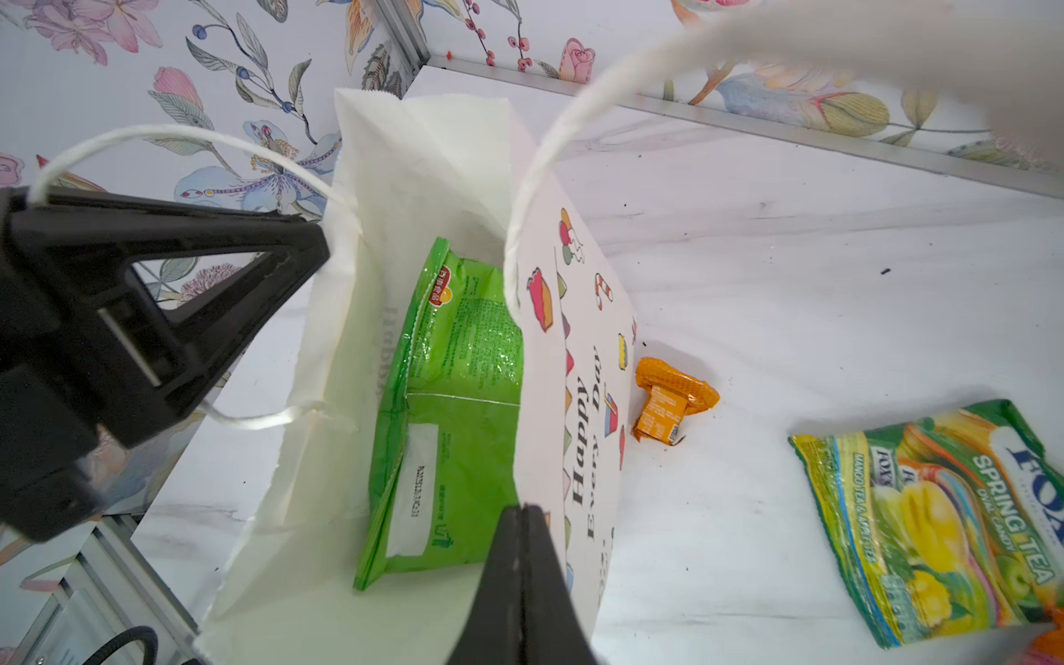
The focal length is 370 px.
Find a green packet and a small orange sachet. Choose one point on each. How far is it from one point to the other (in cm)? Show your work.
Green packet: at (940, 497), depth ≈ 26.1 cm
Small orange sachet: at (681, 395), depth ≈ 33.0 cm
Gap in the image plane ≈ 16.0 cm
Depth gap = 33.0 - 26.1 = 6.9 cm
Total distance = √(gap in the image plane² + depth gap²) = √(16.0² + 6.9²) = 17.4 cm
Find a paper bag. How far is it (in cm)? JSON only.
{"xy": [434, 158], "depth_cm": 16.4}
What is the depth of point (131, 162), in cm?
37.4
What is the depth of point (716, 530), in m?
0.311
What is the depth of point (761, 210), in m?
0.379
